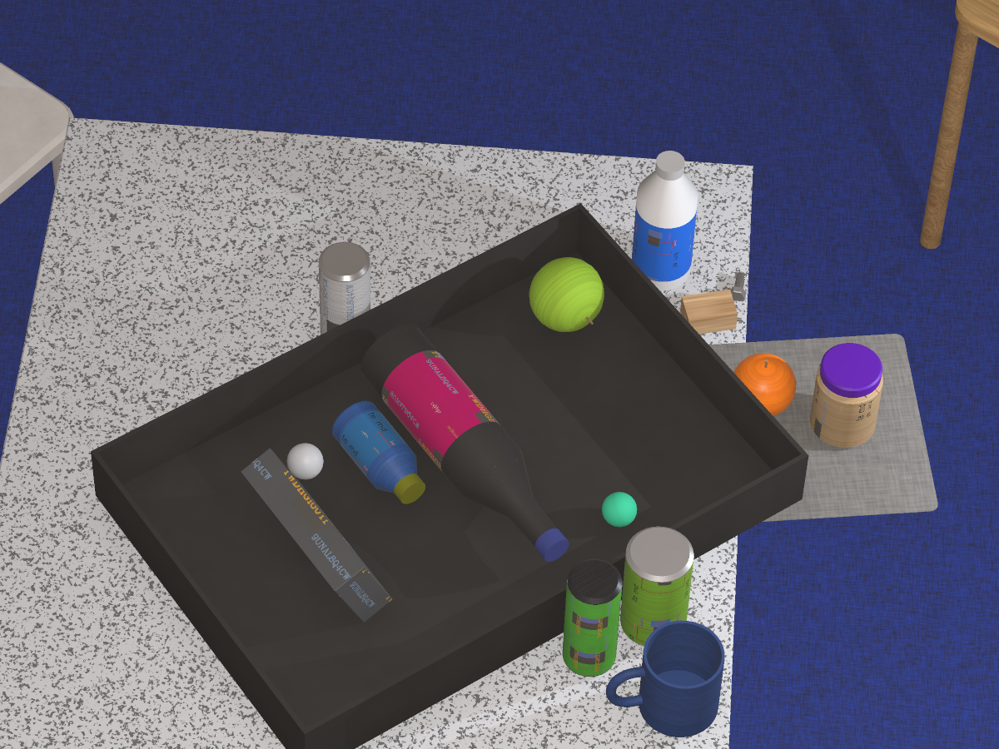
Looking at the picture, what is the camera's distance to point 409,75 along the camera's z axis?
16.687 ft

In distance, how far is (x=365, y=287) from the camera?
146.86 inches

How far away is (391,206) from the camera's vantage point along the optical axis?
393.8cm

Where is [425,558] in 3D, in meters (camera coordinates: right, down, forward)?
(-0.074, 0.185, 3.648)

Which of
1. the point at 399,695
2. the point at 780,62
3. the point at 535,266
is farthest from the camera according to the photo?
the point at 780,62

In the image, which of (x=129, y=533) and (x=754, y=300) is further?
(x=754, y=300)

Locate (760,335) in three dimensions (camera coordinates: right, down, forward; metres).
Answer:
(0.346, -0.051, 4.811)

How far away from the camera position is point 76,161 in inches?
156.23

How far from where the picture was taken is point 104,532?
3.66 metres

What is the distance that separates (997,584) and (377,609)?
123.1cm

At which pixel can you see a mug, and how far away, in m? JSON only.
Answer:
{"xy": [676, 679], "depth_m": 3.564}

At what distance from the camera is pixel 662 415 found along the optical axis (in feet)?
12.36

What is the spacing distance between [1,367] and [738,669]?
1.05 metres

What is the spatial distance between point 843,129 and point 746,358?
134.6 cm

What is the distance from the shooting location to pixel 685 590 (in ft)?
11.59

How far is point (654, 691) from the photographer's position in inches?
137.16

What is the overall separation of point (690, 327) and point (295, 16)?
61.29 inches

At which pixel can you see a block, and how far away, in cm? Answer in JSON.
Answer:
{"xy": [710, 311], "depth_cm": 382.5}

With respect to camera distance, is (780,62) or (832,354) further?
(780,62)
